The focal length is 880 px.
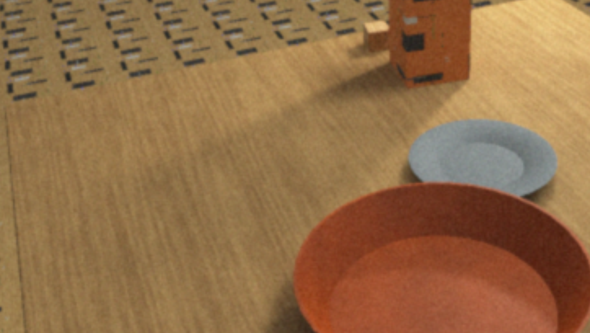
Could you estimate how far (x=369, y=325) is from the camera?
2.363 ft

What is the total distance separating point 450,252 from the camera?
787mm

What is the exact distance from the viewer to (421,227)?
0.808 meters

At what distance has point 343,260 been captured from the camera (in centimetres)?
77.8

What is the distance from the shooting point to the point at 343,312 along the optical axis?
0.735 metres

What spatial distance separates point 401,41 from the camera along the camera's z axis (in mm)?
1036

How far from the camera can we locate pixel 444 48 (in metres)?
1.028

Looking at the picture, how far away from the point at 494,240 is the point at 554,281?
73 mm

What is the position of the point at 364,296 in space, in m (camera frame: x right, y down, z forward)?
(0.059, 0.108, 0.749)

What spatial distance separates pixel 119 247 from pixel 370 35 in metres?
0.456

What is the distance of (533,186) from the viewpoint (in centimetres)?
84.2

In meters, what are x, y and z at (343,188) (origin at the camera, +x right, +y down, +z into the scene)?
(0.049, 0.022, 0.889)

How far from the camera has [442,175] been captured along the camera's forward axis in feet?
2.895

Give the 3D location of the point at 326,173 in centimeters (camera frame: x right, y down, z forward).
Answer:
(3.4, 0.7, 91.3)
